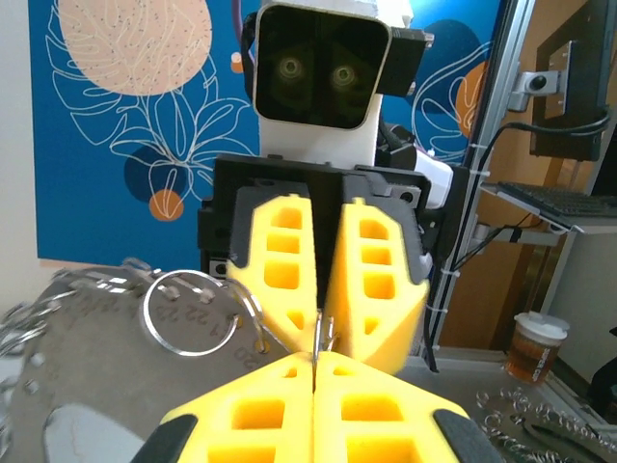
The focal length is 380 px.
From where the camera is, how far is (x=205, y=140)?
676 mm

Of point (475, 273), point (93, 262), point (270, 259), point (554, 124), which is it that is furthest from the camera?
point (475, 273)

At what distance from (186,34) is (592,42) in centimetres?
62.4

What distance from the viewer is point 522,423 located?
24.80 inches

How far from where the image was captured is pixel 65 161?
66.5 centimetres

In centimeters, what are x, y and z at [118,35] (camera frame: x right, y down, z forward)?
(-31.5, -32.2, 61.8)

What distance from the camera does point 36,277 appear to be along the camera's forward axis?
71.6cm

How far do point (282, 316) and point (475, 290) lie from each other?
1072mm

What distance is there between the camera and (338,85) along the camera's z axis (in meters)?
0.136

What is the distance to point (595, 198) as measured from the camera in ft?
2.508

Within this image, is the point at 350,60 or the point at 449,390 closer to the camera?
the point at 350,60

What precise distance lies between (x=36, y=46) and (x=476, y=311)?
3.806 ft

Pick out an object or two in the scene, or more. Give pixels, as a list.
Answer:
- smaller split ring [188,313]
- keyring [322,335]

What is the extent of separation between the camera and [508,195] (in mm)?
658

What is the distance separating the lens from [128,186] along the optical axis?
686 mm

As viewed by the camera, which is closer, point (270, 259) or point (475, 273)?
point (270, 259)

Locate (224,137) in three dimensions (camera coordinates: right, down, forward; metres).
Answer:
(-0.152, -0.167, 0.678)

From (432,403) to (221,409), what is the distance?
37 millimetres
